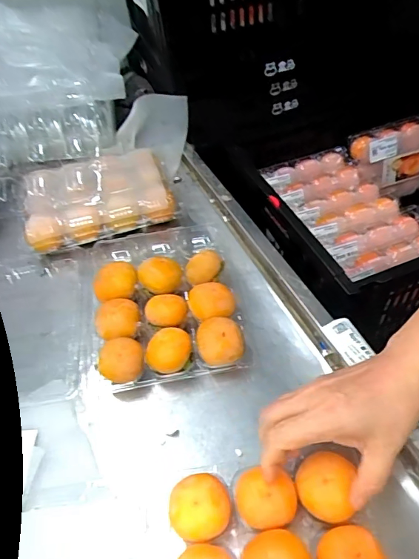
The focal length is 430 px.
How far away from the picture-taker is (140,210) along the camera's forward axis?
0.59 meters

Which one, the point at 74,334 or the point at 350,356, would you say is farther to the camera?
the point at 74,334

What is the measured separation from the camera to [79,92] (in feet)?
2.12

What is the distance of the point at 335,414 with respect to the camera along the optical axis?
1.010 ft

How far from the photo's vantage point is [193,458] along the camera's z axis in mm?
398

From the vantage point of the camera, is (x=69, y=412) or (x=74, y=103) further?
(x=74, y=103)

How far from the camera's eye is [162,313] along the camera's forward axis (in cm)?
46.6

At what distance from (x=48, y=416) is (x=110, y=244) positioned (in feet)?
0.79

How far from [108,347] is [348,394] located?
242mm

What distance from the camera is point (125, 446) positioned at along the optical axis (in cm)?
40.9

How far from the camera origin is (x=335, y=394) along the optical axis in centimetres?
31.7

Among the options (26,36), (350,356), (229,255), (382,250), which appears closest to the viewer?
(350,356)

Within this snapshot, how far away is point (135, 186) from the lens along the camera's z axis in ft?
1.97

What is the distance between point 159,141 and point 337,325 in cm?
44.1

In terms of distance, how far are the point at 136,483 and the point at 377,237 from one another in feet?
1.61

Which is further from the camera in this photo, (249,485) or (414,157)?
(414,157)

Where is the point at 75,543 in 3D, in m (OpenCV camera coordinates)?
(-0.113, 0.223, 0.361)

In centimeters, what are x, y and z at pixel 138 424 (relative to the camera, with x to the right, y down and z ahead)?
(-7.0, 14.4, 42.4)

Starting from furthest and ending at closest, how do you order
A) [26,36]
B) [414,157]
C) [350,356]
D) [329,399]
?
[414,157]
[26,36]
[350,356]
[329,399]

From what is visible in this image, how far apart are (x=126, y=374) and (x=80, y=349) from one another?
85 mm

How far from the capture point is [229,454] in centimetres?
39.9

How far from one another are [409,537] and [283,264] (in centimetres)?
29.0

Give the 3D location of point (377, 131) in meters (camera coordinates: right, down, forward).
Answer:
(0.328, -0.289, 0.836)
